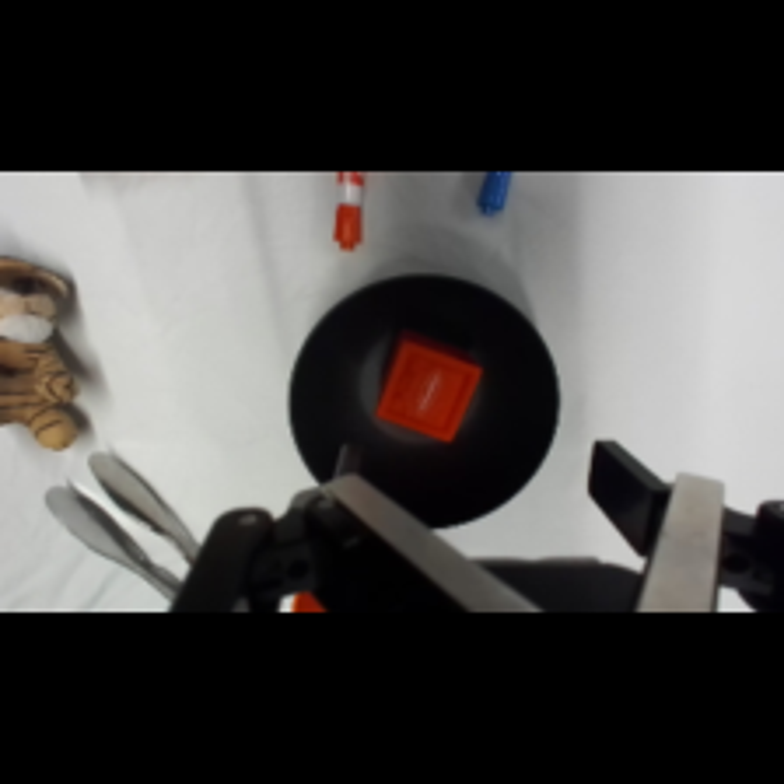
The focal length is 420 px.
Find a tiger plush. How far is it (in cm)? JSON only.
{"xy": [36, 386], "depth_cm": 29.6}
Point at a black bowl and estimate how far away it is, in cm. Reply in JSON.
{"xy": [509, 432], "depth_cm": 31.5}
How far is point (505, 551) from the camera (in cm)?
37.8
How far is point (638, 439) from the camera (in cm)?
34.6
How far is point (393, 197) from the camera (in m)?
0.297
